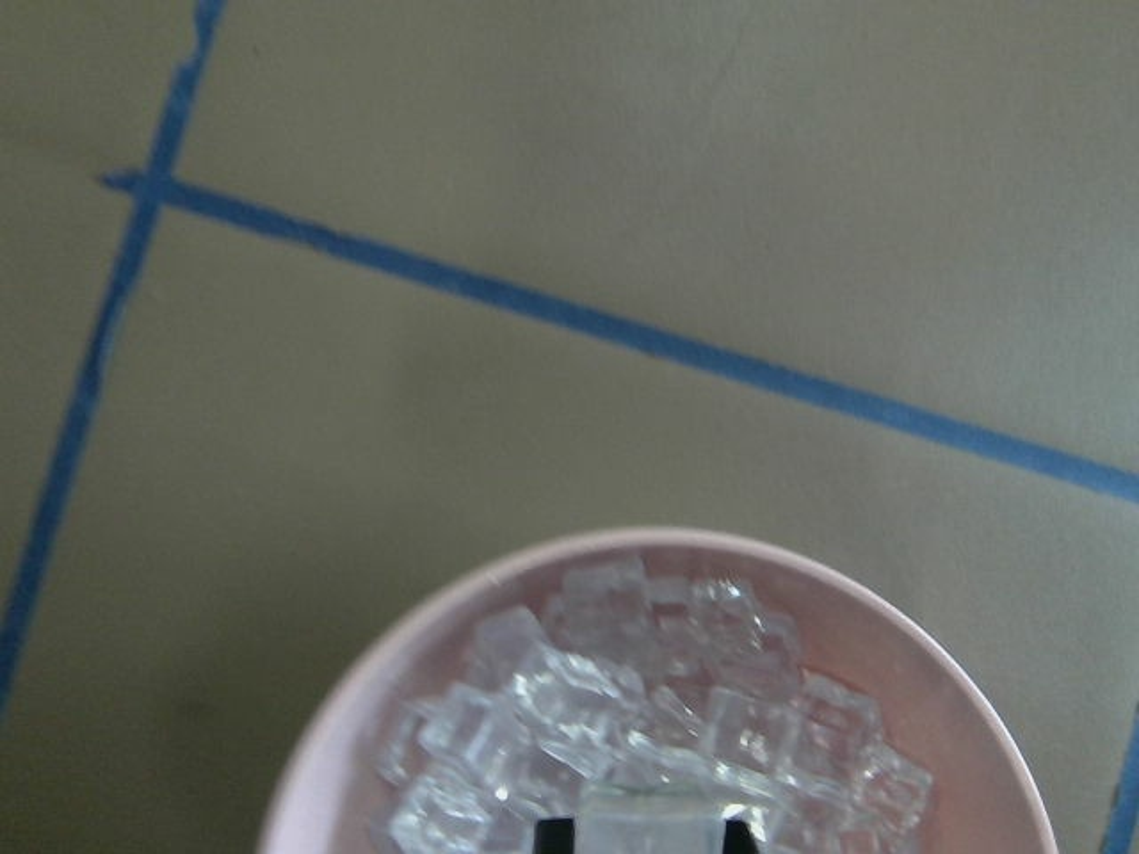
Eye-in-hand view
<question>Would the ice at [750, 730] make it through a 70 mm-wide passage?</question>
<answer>Yes.</answer>
